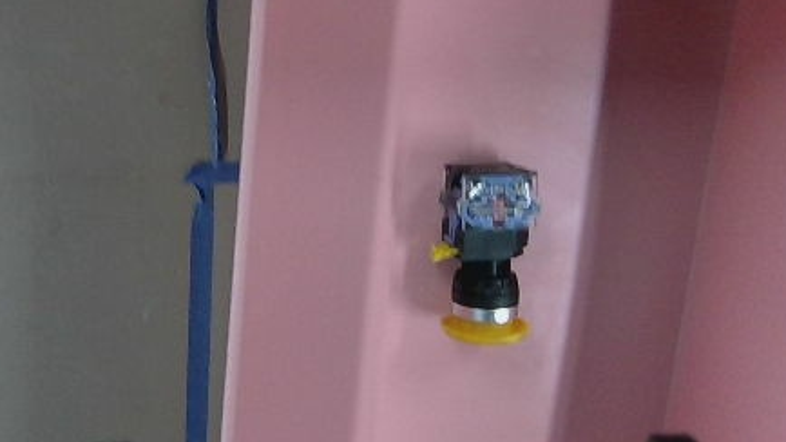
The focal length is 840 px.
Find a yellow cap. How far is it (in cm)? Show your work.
Location: (466, 330)
Edges: (444, 329), (527, 333)
Apparent size = √((527 − 444)² + (333 − 329)²) = 83 px
True size ≈ 3.5 cm
Distance = focal length × true size / apparent size = 840 × 3.5 / 83 = 35.4 cm
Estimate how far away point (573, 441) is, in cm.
41.6
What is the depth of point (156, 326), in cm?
37.1
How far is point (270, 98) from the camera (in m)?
0.357
